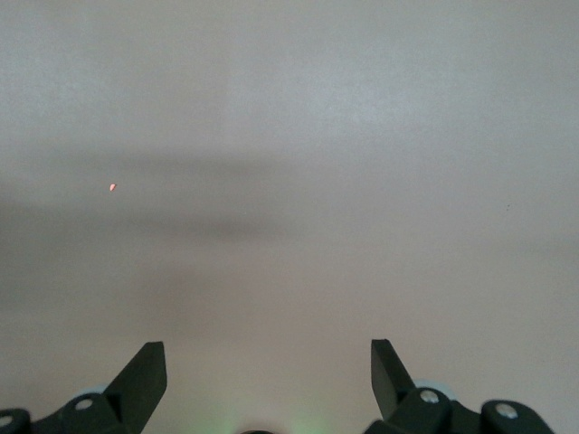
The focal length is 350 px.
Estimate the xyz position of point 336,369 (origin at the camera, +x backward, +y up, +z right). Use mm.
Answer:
(-653, -283, 83)

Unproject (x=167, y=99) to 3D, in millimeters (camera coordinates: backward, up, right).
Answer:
(-533, 181, -190)

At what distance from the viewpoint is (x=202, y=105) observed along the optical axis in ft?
1.75

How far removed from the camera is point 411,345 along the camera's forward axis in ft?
2.10

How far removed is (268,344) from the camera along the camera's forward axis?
0.64 meters

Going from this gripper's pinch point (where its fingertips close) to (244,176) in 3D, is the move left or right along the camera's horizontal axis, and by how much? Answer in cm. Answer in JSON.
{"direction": "left", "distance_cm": 6.5}

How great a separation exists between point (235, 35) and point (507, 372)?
29.74 inches

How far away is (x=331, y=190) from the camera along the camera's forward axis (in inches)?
22.34

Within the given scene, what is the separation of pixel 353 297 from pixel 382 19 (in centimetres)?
44.1

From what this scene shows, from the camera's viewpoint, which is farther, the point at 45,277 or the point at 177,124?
the point at 45,277

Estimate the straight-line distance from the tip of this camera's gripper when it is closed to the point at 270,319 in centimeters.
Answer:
48.0

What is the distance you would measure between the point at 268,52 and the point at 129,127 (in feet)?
0.80

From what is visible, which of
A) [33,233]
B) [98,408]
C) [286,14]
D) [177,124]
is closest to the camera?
[98,408]

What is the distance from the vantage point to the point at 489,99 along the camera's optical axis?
53.0 cm

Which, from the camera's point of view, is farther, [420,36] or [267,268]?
[267,268]

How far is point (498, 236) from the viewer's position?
1.923 ft

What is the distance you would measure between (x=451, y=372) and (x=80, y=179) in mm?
741

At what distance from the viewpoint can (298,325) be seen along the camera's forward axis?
2.065 ft

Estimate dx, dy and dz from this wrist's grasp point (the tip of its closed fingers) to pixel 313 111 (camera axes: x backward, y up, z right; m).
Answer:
(-0.373, 0.224, 0.044)

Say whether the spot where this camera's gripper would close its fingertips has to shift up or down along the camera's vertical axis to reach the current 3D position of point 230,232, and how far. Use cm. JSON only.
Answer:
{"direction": "up", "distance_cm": 3.6}

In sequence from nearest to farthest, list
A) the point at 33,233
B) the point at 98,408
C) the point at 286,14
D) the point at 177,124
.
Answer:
1. the point at 98,408
2. the point at 286,14
3. the point at 177,124
4. the point at 33,233

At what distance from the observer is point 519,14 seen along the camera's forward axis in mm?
500

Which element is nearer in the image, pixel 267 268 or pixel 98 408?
pixel 98 408

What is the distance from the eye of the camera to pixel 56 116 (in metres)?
0.54

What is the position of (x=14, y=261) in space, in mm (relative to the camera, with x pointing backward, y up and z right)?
(-601, -75, -482)

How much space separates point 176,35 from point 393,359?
0.54 m

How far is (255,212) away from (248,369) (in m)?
0.30
